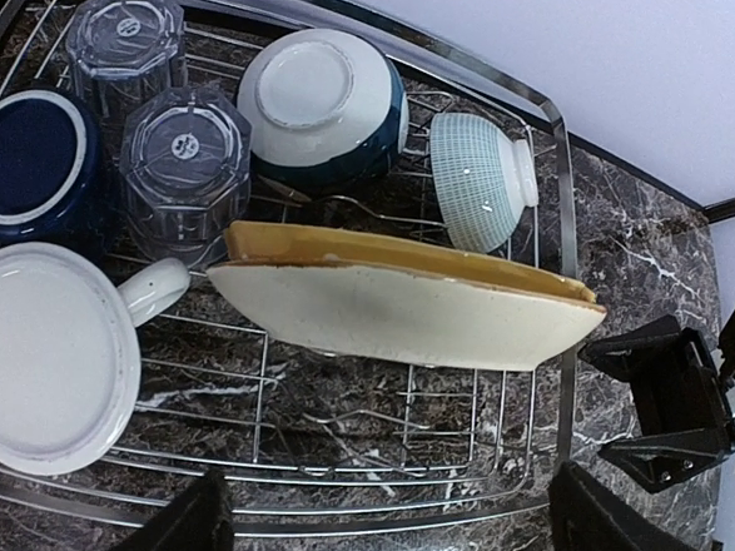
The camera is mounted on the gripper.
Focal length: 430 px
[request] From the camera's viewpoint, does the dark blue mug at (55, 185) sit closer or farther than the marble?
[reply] Closer.
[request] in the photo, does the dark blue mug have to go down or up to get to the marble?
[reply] Down.
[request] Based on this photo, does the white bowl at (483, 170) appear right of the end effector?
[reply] Yes.
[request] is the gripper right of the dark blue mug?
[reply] Yes.
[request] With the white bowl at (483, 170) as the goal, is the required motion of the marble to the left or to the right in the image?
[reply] Right.
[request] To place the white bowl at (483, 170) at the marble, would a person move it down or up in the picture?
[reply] Down.
